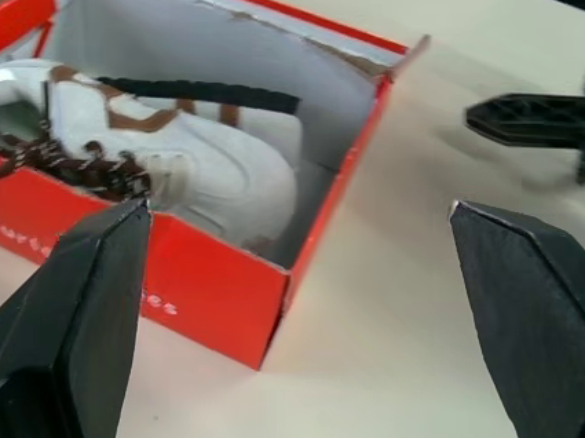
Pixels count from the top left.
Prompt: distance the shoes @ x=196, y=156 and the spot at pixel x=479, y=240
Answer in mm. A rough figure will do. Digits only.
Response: 146

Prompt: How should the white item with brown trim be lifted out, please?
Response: Grip it gently but firmly and lift it straight up, so that it clears the cardboard sides and the laces don't snag.

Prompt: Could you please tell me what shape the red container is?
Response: The red container is a rectangular box with an open top.

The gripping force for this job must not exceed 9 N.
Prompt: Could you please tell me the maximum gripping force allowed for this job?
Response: The maximum gripping force allowed is 9 N.

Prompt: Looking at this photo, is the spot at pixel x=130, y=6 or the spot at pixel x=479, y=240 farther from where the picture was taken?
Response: spot at pixel x=130, y=6

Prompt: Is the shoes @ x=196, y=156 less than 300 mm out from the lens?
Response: yes

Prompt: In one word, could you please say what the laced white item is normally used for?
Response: Walking

